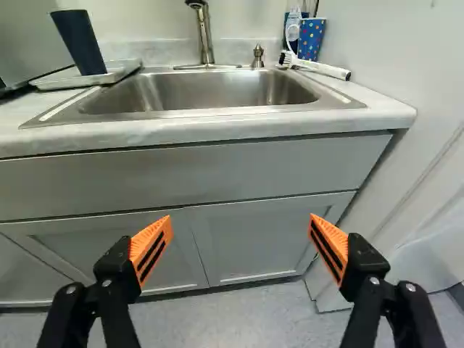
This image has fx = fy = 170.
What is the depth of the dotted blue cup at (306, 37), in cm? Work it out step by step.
Physical size ≈ 8.4 cm
Opposite edges: (299, 36), (321, 40)
Apparent size = √((321 - 299)² + (40 - 36)²) = 22 px
Depth = focal length × physical size / apparent size = 170 × 8.4 / 22 = 64.9 cm
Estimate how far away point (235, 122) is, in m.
0.304
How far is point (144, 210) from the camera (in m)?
0.435
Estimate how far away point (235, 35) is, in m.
0.707
